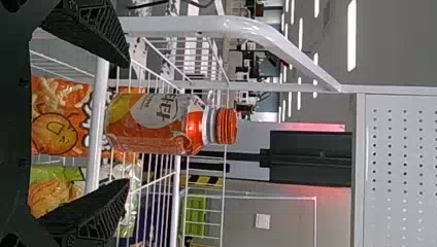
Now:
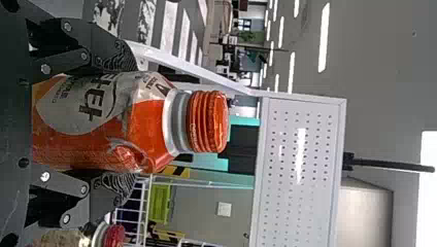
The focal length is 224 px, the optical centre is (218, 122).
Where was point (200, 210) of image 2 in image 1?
[237, 222]
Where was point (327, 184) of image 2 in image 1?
out of view
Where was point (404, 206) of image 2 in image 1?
out of view
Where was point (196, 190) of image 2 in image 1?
[232, 202]
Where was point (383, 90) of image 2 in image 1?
[433, 83]
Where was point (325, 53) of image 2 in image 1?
[354, 50]
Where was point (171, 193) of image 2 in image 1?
[207, 206]
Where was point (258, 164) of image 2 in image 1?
[357, 175]
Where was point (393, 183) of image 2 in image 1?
out of view
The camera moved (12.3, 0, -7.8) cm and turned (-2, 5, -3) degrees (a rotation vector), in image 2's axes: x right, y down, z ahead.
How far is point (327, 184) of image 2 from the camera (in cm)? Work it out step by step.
In image 1: out of view, so can't triangulate
Estimated depth ≈ 50.2 cm
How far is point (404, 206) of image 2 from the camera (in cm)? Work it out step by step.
In image 1: out of view, so can't triangulate
Estimated depth ≈ 191.6 cm
